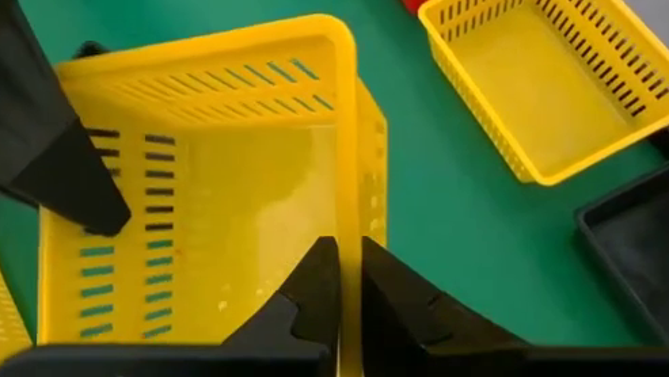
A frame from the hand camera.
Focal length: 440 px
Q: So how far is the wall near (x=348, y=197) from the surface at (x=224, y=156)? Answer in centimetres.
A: Roughly 9.6 cm
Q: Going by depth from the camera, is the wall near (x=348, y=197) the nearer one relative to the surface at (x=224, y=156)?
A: Yes
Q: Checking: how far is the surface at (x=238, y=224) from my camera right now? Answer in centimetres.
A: Roughly 17.0 cm
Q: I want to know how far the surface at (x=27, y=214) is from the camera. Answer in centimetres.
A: Roughly 37.0 cm
